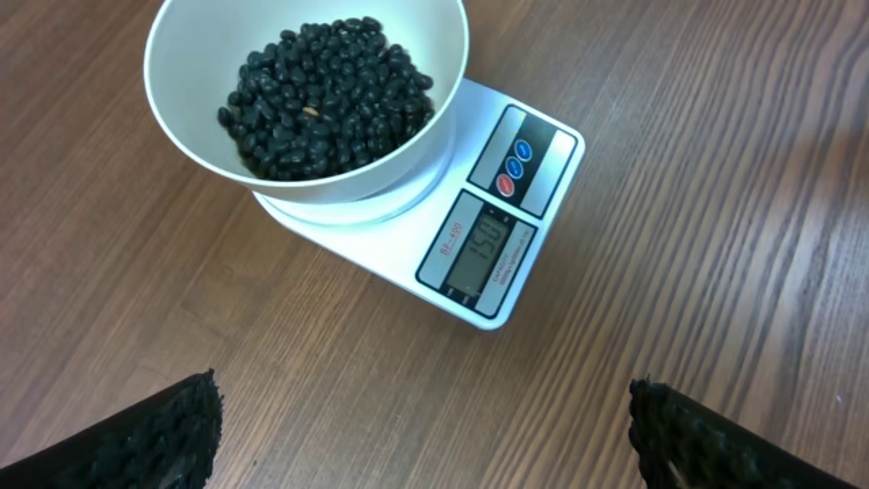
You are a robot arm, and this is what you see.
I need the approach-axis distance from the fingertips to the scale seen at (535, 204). 20.2 centimeters
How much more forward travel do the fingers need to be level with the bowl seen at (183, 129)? 15.9 centimeters
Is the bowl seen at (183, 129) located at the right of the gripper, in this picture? no
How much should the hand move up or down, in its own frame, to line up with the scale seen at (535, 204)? 3.1 centimeters down
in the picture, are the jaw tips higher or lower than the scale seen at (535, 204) lower
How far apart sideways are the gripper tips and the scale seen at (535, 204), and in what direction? 6.6 centimeters to the right
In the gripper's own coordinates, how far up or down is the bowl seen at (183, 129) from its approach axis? 2.6 centimeters up
